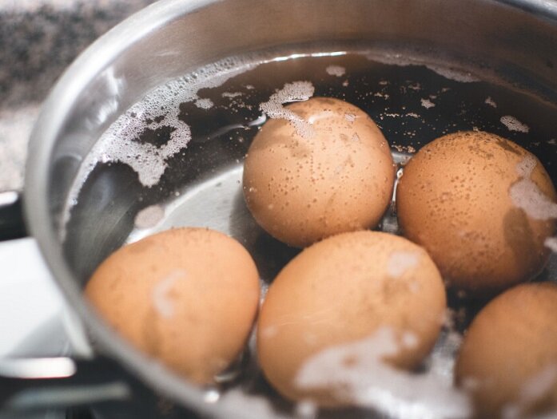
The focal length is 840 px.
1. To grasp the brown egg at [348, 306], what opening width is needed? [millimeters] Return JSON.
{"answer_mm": 37}
